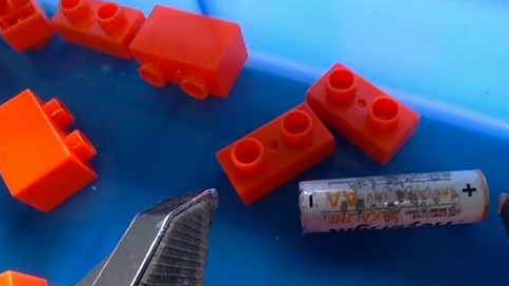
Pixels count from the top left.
[request] What's the overall length of the silver-grey battery?
[reply] About 5.1cm.
[request] The silver-grey battery: how wide?
[reply] About 1.4cm.
